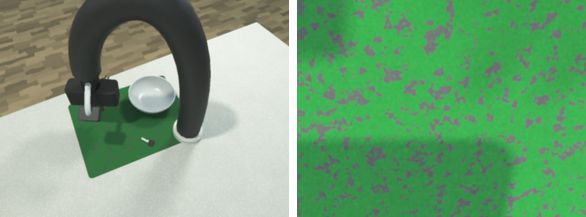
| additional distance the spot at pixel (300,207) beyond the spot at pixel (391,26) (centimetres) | 2.2 |
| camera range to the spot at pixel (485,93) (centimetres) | 14.7 |
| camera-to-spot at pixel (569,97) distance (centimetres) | 15.2 |
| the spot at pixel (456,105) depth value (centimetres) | 14.7 |
